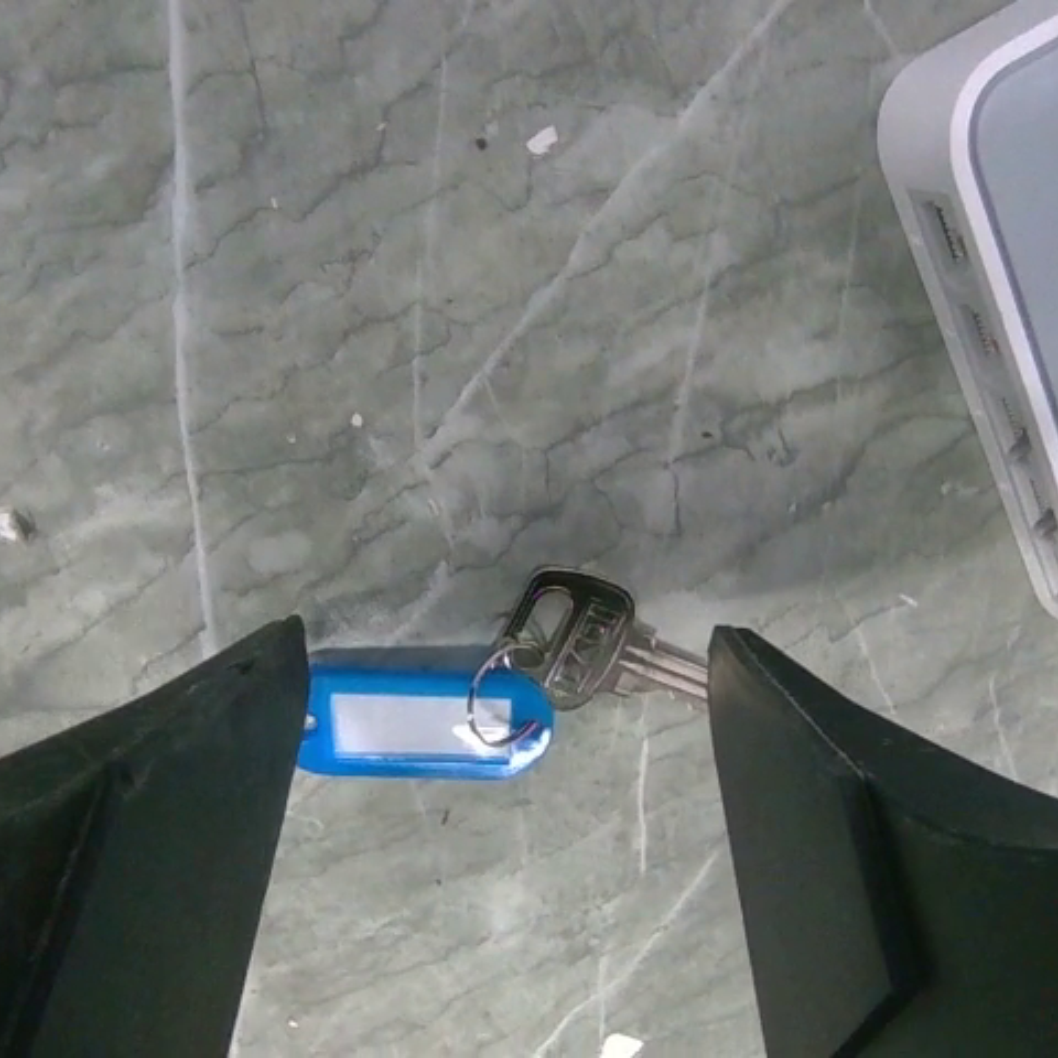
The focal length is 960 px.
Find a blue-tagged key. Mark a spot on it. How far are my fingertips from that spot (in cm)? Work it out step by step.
Where the fingertips would meet: at (509, 645), depth ≈ 14.9 cm
Blue-tagged key: at (422, 715), depth ≈ 16.3 cm
Ahead = object depth - fingertip depth = 16.3 - 14.9 = 1.4 cm
Right of the fingertips ≈ -1.5 cm
Down from the fingertips ≈ 1.4 cm
Distance = √(ahead² + right² + down²) = √(1.4² + (-1.5)² + 1.4²) = 2.5 cm
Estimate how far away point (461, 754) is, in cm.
16.6
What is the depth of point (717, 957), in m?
0.197
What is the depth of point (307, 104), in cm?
12.8
